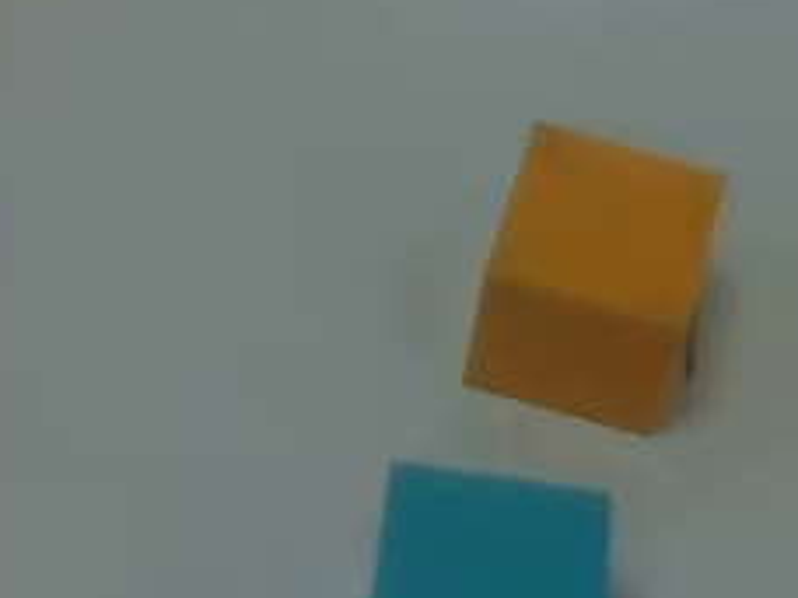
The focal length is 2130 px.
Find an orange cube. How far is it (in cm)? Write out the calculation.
Pixel: (596, 267)
Edge pixels: (560, 412), (632, 152)
Size in the image = √((632 - 560)² + (412 - 152)²) = 270 px
Real size ≈ 5.4 cm
Distance from the camera = focal length · real size / size in the image = 2130 · 5.4 / 270 = 42.6 cm
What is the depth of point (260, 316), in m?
0.433
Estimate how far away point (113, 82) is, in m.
0.466
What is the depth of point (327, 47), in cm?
48.1
